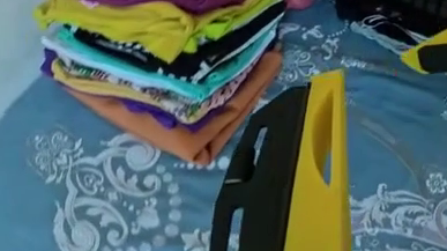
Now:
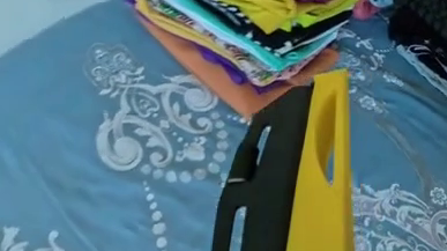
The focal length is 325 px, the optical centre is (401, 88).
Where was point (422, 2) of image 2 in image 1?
out of view
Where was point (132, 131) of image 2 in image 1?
[84, 214]
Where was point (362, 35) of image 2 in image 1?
[307, 24]
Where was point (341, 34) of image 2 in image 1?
[281, 30]
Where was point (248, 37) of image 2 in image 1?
[160, 73]
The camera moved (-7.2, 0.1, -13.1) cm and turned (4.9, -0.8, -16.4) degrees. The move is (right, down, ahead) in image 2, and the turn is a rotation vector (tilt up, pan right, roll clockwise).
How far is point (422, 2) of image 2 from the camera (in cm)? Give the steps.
In image 1: out of view, so can't triangulate
Depth by eye ≈ 89.9 cm
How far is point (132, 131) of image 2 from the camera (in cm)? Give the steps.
In image 1: (84, 214)
Lens distortion: too large to triangulate
Depth by eye ≈ 50.1 cm
